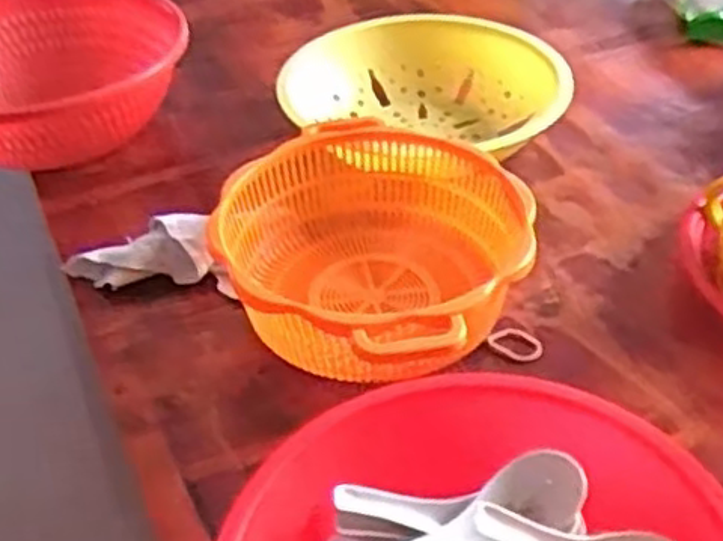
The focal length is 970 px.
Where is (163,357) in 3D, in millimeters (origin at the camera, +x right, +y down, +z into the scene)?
(-139, 61, 684)

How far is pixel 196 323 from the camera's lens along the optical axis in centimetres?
70.8

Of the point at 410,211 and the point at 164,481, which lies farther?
the point at 410,211

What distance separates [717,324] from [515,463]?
24.4 cm

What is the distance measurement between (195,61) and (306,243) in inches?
13.50

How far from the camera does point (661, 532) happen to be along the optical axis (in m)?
0.478

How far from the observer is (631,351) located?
669mm

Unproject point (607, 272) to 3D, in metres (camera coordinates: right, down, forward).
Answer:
(0.188, 0.001, 0.735)

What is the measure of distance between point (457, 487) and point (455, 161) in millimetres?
297

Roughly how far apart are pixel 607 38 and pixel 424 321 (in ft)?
1.819

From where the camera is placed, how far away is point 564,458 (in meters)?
0.501

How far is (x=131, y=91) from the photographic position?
810mm

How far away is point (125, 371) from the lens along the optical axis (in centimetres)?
67.8

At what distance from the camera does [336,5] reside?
3.795ft

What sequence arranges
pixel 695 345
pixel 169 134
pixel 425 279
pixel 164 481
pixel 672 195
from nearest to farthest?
1. pixel 164 481
2. pixel 695 345
3. pixel 425 279
4. pixel 672 195
5. pixel 169 134

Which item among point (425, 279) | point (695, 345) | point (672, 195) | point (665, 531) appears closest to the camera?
point (665, 531)

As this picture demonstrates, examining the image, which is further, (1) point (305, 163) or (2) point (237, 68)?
(2) point (237, 68)

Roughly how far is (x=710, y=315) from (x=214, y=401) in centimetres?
35.3

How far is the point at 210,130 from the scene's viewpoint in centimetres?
93.6

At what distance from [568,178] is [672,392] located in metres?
0.269

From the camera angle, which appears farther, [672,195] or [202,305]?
[672,195]

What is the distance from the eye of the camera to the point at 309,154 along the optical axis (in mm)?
750

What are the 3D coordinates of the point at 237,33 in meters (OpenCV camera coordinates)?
(-0.136, -0.259, 1.060)
